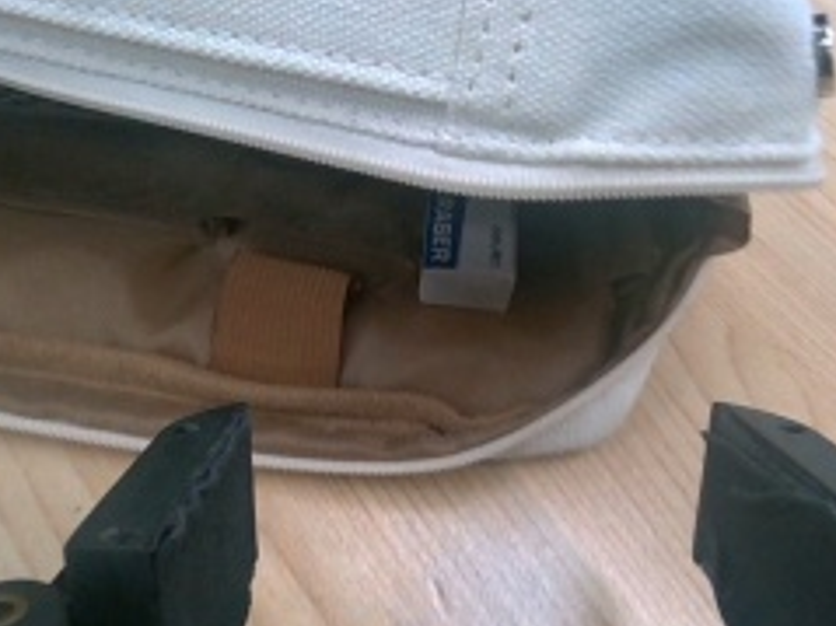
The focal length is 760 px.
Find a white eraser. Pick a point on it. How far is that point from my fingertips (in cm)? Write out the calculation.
Where the fingertips would meet: at (471, 456), depth ~ 11.2 cm
White eraser: at (466, 253), depth ~ 14.6 cm
Forward = object depth - fingertip depth = 14.6 - 11.2 = 3.4 cm
Right of the fingertips ~ 0.2 cm
Down from the fingertips ~ -3.7 cm
Straight-line distance = sqrt(forward**2 + right**2 + down**2) = sqrt(3.4**2 + 0.2**2 + (-3.7)**2) = 5.0 cm
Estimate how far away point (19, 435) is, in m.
0.151
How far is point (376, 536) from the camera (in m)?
0.140
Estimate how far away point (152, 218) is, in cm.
16.6
